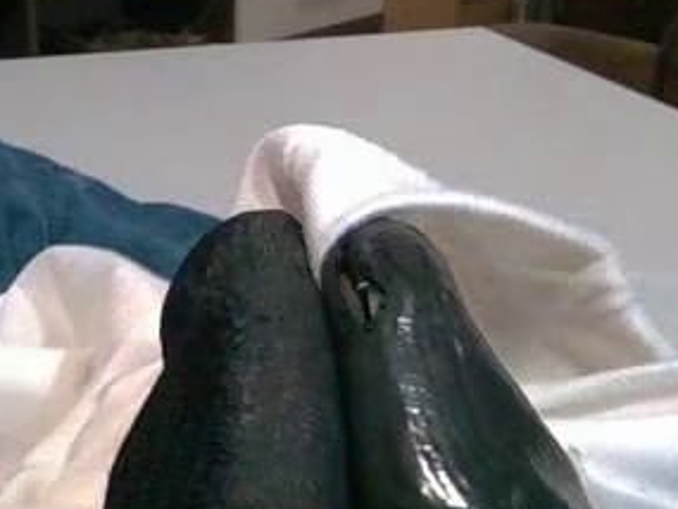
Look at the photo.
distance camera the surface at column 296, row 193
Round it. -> 10 centimeters.
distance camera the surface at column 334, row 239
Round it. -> 9 centimeters.
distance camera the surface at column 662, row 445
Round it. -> 9 centimeters.
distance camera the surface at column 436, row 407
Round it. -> 6 centimeters.
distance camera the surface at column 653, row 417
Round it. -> 10 centimeters.
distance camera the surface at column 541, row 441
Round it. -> 7 centimeters.
